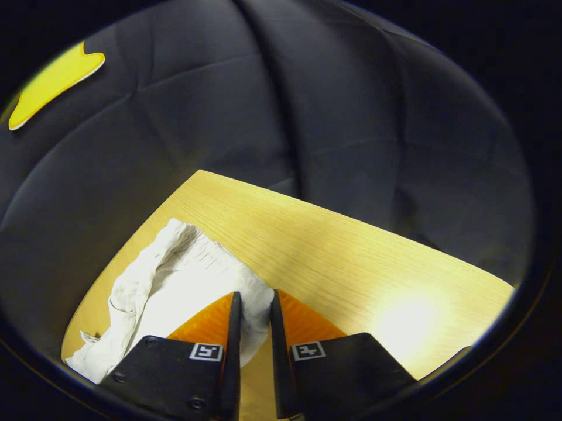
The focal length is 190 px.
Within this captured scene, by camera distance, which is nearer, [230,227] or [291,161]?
[230,227]

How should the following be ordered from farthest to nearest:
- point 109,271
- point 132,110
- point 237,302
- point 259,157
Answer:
point 259,157, point 109,271, point 132,110, point 237,302

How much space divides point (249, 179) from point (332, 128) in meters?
0.228

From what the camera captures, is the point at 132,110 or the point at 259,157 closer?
the point at 132,110

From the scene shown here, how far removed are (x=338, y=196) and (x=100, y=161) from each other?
1.741 ft

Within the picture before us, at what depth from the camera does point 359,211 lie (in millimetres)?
510

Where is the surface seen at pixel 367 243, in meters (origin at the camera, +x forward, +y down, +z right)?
(0.137, 0.029, 0.070)

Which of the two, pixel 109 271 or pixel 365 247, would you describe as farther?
pixel 109 271

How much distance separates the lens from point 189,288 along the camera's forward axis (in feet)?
0.470

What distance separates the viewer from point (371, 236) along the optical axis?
140 millimetres

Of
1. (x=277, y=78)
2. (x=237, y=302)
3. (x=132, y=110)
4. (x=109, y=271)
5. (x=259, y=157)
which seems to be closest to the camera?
(x=237, y=302)

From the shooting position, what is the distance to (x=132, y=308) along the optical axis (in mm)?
116

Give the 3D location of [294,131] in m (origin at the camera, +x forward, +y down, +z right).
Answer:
(0.391, -0.200, 0.036)

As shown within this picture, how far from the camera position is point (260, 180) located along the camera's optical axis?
0.444 meters

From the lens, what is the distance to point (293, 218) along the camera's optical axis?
0.578ft

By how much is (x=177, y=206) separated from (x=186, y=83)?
0.793ft

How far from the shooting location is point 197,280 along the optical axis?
14.7cm

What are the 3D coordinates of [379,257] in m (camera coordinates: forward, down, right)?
(0.126, 0.039, 0.077)

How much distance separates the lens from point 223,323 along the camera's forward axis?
8.1 centimetres

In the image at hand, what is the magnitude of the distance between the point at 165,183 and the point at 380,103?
451 mm

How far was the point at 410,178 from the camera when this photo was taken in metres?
0.384

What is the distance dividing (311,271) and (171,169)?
0.979 feet

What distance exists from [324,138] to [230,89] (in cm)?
22.7
